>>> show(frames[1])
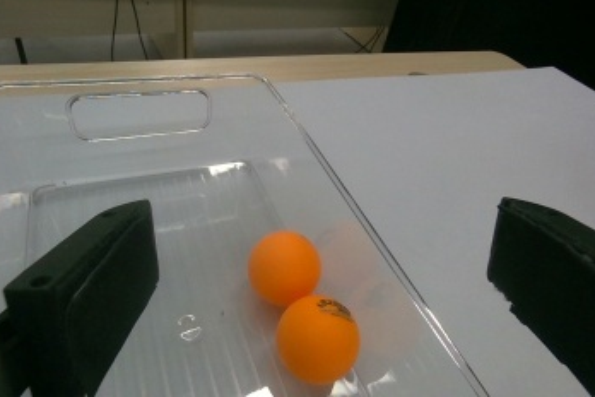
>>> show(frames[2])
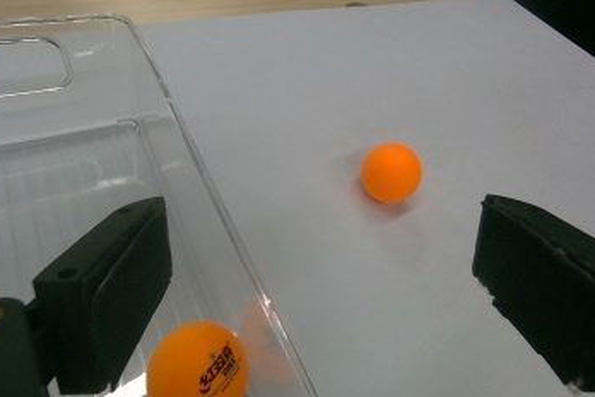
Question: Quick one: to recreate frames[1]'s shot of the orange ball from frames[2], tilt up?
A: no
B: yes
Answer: B

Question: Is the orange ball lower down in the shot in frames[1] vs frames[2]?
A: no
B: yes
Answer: B

